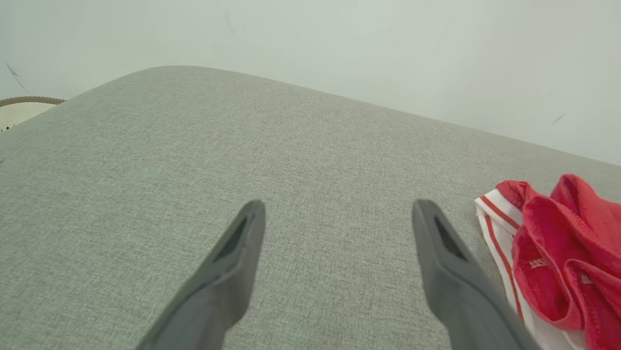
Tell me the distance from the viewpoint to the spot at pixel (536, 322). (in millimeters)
186 millimeters.
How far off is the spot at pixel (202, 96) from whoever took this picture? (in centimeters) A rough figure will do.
39 centimeters.
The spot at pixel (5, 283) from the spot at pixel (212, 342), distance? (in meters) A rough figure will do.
0.17 meters.
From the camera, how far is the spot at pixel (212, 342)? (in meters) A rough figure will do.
0.07 meters.
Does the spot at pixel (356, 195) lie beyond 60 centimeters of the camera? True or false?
False.
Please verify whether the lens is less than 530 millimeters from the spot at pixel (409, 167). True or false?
True.
